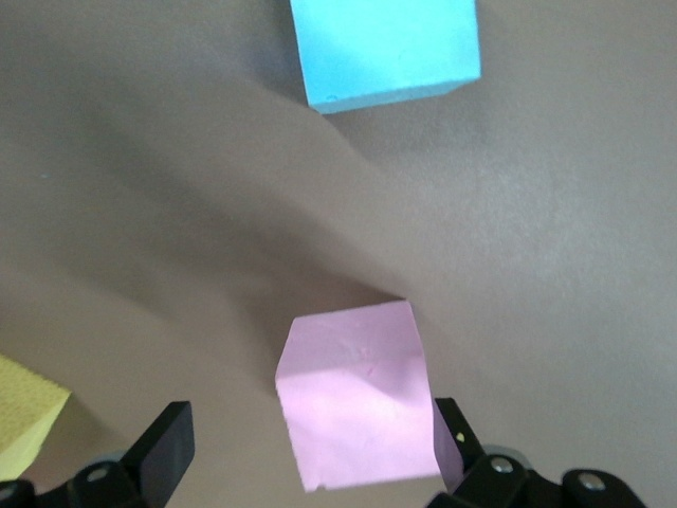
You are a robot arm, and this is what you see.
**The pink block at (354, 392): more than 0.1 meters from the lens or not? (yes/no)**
Yes

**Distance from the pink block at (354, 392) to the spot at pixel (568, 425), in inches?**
Roughly 6 inches in a straight line.

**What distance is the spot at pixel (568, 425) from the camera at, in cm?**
It's 24 centimeters away.

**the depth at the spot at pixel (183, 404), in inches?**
Roughly 6 inches from the viewpoint.

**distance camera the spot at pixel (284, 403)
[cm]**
The spot at pixel (284, 403) sits about 17 centimeters away.

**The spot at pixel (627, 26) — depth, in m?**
The camera is 0.18 meters from the spot at pixel (627, 26).

